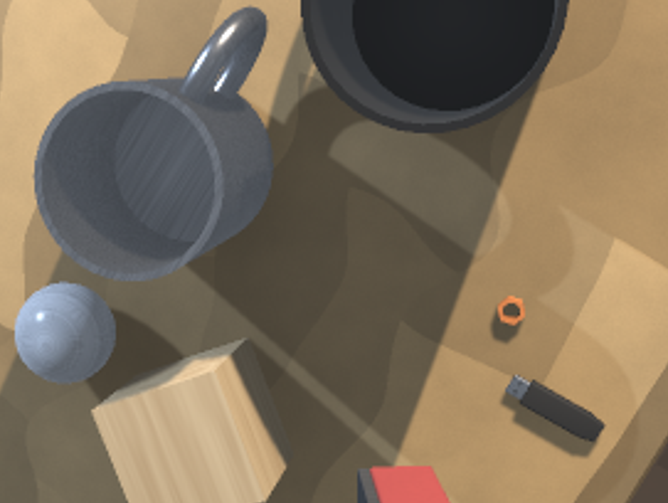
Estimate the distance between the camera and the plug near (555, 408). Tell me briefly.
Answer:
Maybe 18.3 inches.
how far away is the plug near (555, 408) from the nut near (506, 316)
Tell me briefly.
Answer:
~1.6 inches
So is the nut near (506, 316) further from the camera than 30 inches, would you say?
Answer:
No
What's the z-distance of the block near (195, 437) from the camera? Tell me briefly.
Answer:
Close to 17.3 inches.
